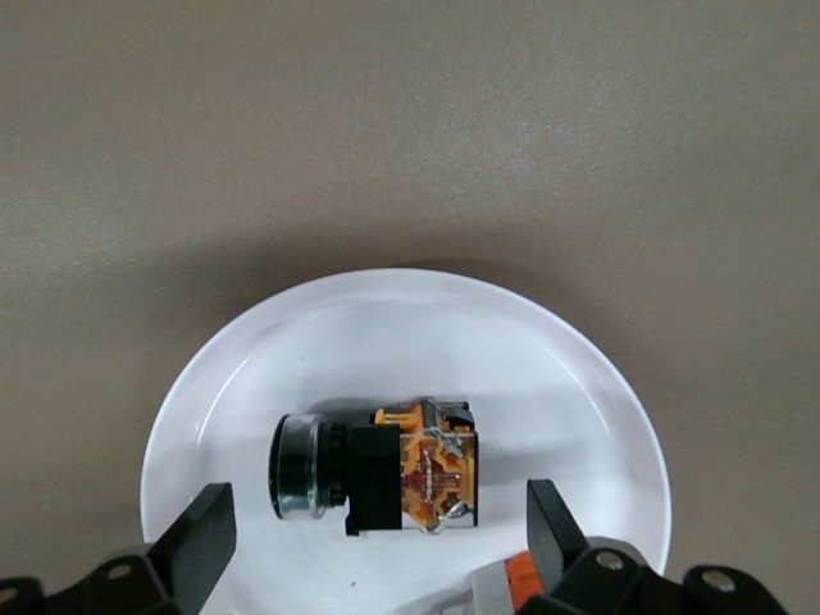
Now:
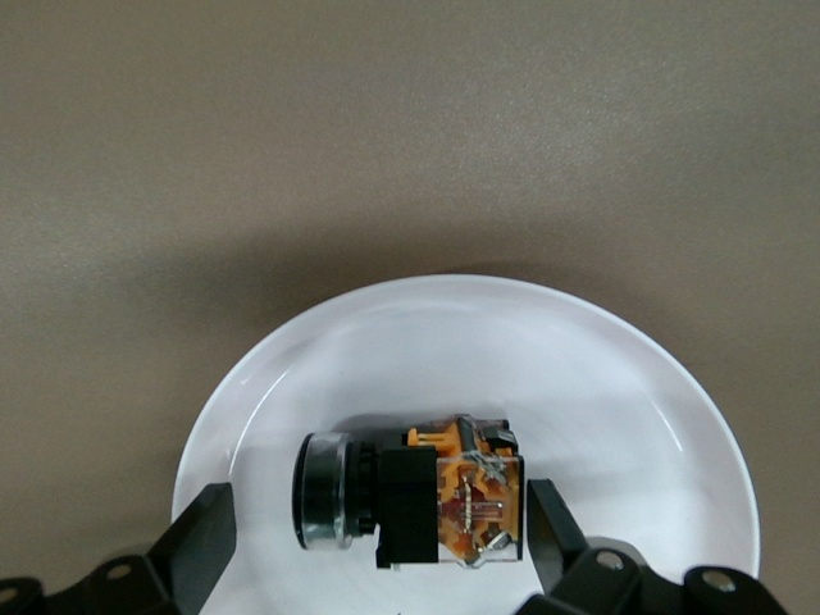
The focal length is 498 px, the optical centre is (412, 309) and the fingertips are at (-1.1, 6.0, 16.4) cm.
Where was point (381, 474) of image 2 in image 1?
[350, 449]
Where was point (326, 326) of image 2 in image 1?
[289, 313]
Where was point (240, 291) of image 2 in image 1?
[208, 281]
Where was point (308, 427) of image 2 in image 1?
[277, 407]
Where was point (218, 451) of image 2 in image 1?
[185, 433]
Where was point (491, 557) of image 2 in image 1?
[450, 524]
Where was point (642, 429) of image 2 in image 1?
[577, 416]
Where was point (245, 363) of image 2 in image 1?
[211, 347]
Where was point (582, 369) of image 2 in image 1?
[529, 361]
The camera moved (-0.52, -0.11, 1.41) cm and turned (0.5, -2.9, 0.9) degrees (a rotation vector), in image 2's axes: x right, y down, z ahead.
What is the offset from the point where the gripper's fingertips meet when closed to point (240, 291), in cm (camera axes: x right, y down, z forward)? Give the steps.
Match in image 1: (208, 281)
Lens distortion: small
Corrected for the turn = (208, 281) rotated by (-0.5, 2.9, -0.9) degrees = (237, 289)
Shift in x = 237 − 240 = -3 px, too small to triangulate
Depth ≈ 16.5 cm
Right of the camera = (x − centre x) × depth ÷ focal length = (240 − 412) × 16.5 ÷ 498 = -5.7 cm
Down from the camera = (y − centre y) × depth ÷ focal length = (291 − 309) × 16.5 ÷ 498 = -0.6 cm
Offset = (right, down, depth) − fingertips = (-5.7, -0.6, 16.5) − (-1.1, 6.0, 16.4) = (-4.6, -6.6, 0.1) cm
Would closing now pinch that exact spot? no
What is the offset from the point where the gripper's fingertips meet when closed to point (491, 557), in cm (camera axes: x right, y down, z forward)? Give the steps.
Match in image 1: (450, 524)
Lens distortion: small
Corrected for the turn = (450, 524) rotated by (-0.5, 2.9, -0.9) degrees = (479, 530)
Shift in y = 530 − 557 = -27 px
Pixels from centre = 530 − 309 = 221 px
Depth = (focal length × move down − pixels from centre × move ahead) ÷ shift = (498 × (-0.11) − 221 × 1.41) ÷ (-27) = (-54.78 − 311.61) ÷ (-27) = -366.39 ÷ (-27) = 13.6 cm
Right of the camera = (x − centre x) × depth ÷ focal length = (491 − 412) × 13.6 ÷ 498 = 2.2 cm
Down from the camera = (y − centre y) × depth ÷ focal length = (557 − 309) × 13.6 ÷ 498 = 6.8 cm
Offset = (right, down, depth) − fingertips = (2.2, 6.8, 13.6) − (-1.1, 6.0, 16.4) = (3.3, 0.8, -2.8) cm
Would closing now pinch that exact spot? maybe
